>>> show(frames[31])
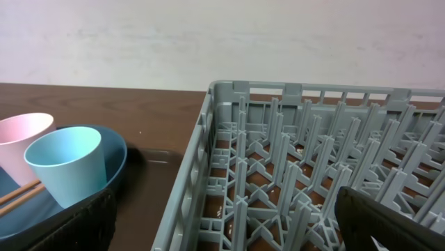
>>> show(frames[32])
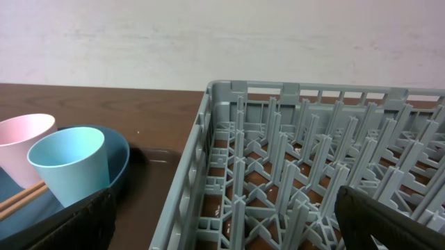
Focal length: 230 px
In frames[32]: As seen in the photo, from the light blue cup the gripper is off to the right.
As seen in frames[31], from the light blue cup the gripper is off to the right.
